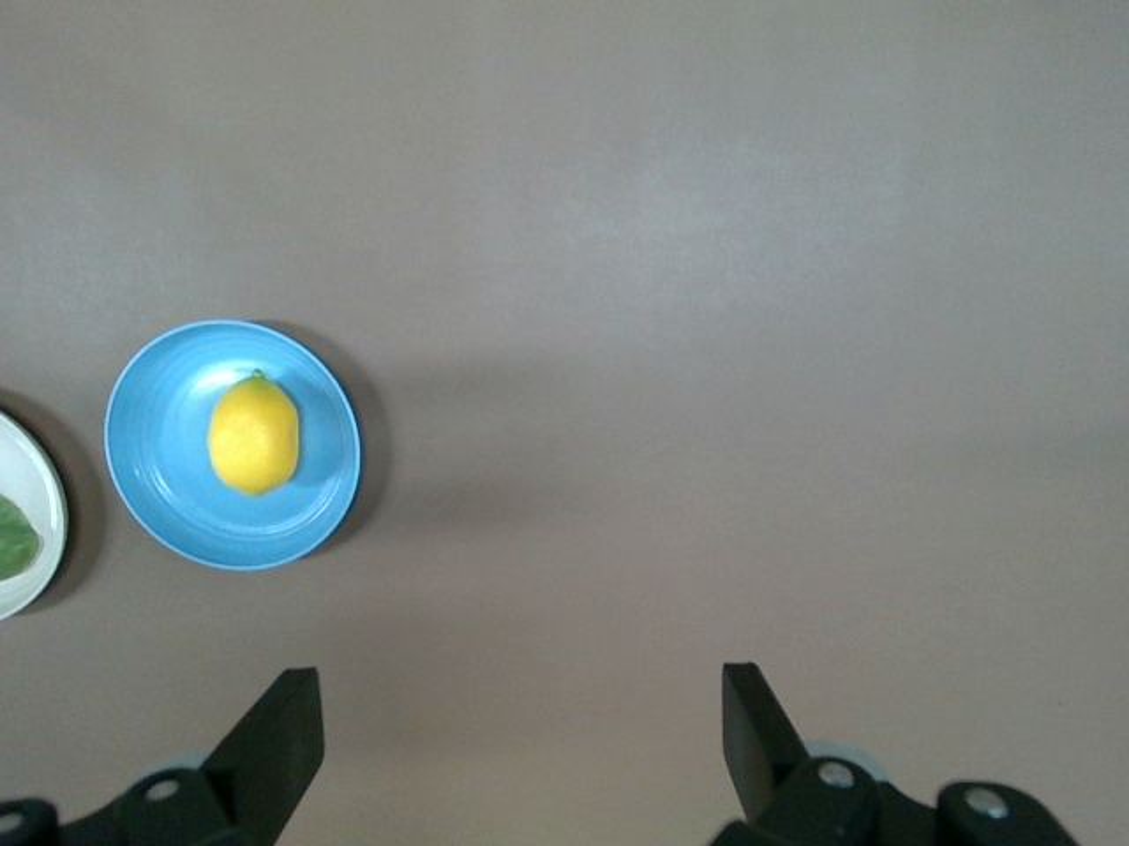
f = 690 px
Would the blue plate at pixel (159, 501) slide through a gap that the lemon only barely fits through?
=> no
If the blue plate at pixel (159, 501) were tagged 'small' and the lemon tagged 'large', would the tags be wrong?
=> yes
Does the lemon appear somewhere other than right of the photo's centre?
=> yes
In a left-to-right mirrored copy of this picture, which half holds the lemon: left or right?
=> right
